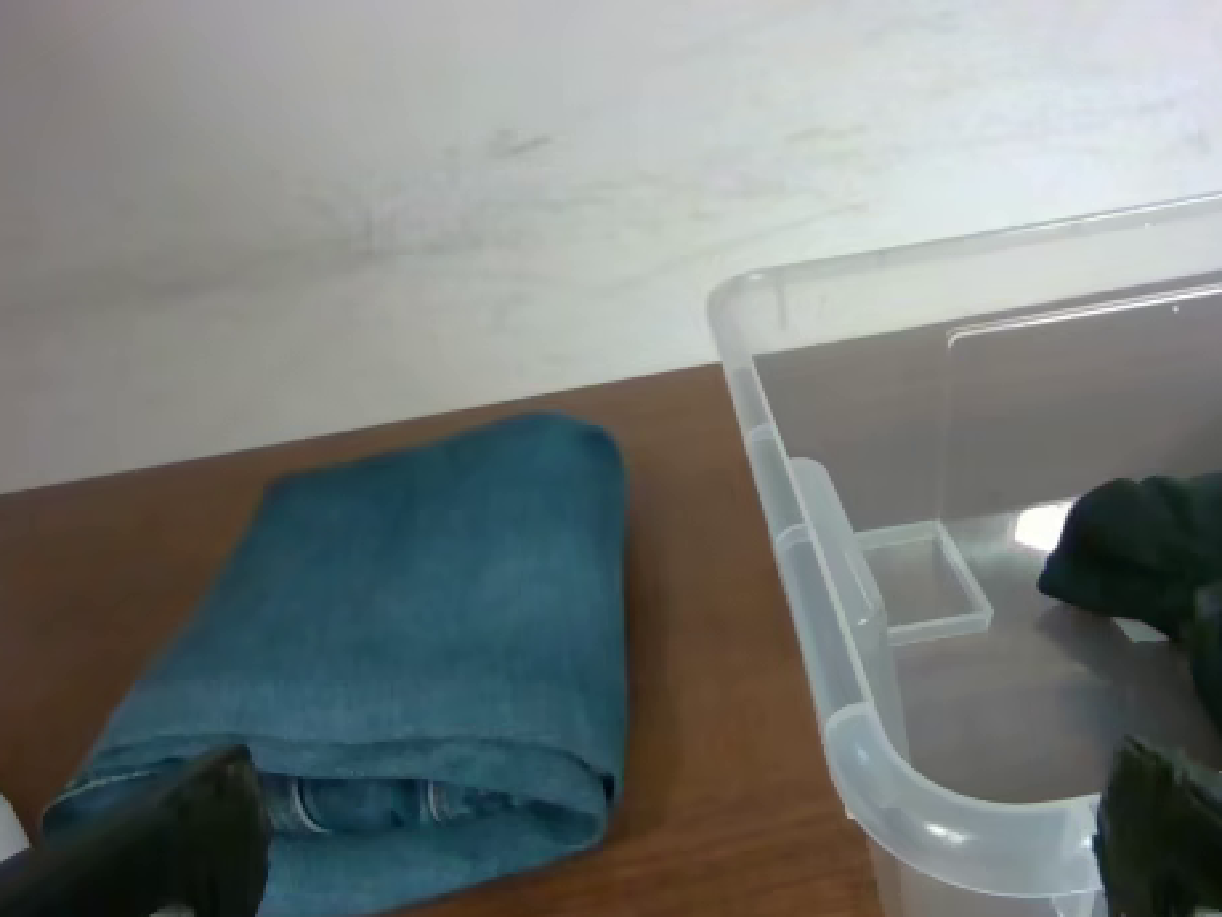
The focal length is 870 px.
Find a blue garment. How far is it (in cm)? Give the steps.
Position in the image: (397, 652)
Endpoints: (88, 758), (623, 618)
Span in pixels = √((623 − 88)² + (758 − 618)²) = 553 px
Physical span ≈ 19.2 cm
Distance = focal length × physical span ÷ span in pixels = 870 × 19.2 ÷ 553 = 30.2 cm
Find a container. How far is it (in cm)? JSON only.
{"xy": [973, 373], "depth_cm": 37.3}
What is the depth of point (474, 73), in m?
0.528
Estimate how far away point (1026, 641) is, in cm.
33.7
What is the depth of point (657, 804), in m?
0.302
